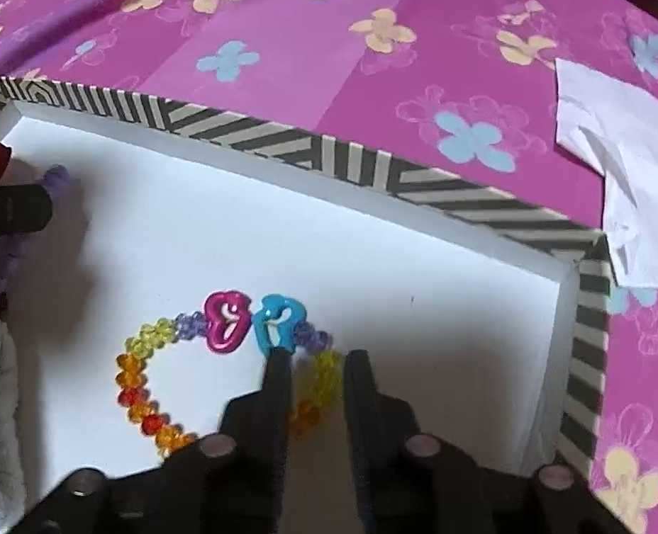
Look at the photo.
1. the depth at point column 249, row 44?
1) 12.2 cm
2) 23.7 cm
2)
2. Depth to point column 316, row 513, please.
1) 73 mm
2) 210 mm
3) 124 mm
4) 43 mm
3)
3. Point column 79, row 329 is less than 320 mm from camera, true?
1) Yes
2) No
1)
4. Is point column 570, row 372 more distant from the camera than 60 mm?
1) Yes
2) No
1)
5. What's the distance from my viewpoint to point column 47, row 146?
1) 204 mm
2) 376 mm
1)
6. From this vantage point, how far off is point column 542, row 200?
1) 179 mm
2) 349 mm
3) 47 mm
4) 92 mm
1)
